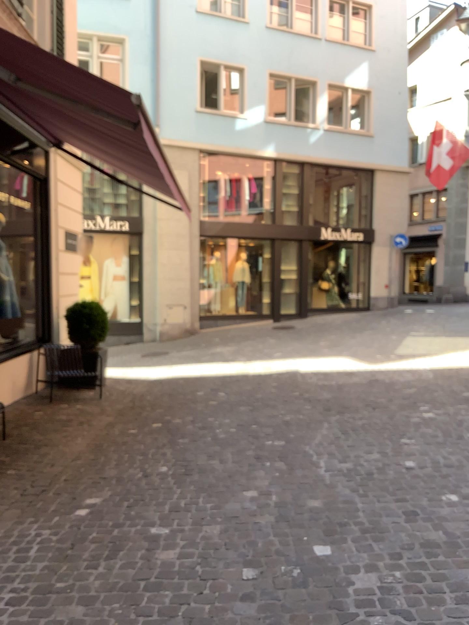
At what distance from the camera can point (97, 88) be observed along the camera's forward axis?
3551mm

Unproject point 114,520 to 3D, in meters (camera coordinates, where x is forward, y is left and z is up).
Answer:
(3.27, 0.75, -1.30)

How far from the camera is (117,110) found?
3580mm

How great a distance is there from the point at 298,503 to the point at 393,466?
0.99 meters

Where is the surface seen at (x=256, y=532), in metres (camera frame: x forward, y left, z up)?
(3.00, -0.12, -1.26)

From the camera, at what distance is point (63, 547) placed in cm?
294

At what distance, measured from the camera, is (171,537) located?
300 centimetres

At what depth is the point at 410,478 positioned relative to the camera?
3713mm

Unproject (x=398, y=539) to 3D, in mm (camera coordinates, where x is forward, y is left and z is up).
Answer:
(2816, -870, -1224)

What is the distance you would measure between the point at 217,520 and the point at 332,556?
789mm

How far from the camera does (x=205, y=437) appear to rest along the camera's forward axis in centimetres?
493

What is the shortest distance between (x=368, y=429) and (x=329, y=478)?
1.24 meters

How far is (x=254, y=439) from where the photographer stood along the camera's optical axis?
4770 mm

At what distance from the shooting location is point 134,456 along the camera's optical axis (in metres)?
4.52

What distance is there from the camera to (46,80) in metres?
3.60

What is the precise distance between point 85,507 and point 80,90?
2.79 meters
